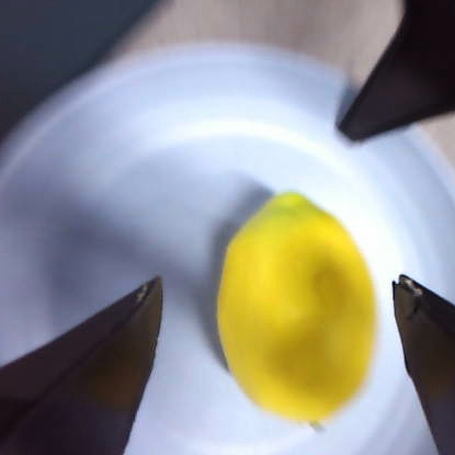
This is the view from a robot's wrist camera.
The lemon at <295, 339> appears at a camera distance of 19.6 cm.
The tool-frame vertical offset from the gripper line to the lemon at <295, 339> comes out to 5.1 cm down.
